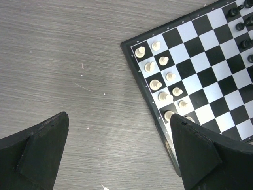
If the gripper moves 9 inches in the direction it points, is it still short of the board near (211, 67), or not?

No

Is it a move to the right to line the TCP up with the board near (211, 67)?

Yes

